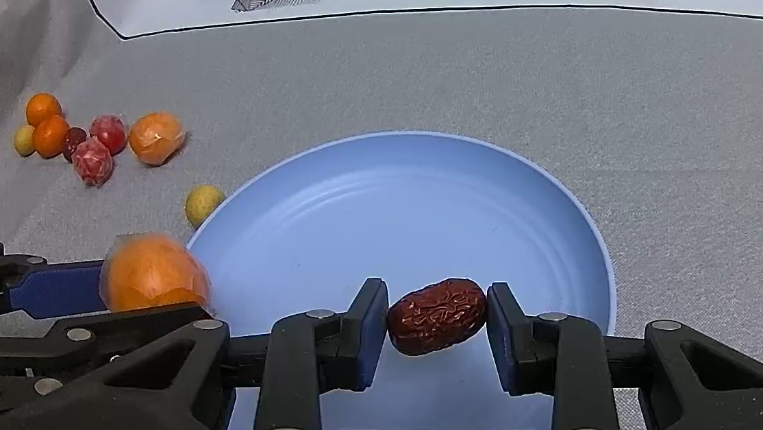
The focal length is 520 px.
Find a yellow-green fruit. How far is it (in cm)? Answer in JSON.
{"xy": [204, 197], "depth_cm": 27.0}
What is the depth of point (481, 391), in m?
0.195
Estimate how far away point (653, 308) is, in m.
0.216
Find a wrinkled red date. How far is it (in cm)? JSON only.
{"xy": [440, 315], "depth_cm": 13.7}
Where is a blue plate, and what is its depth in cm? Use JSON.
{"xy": [414, 210], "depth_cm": 27.1}
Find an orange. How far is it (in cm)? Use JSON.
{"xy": [48, 138], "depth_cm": 33.9}
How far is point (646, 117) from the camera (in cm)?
32.1
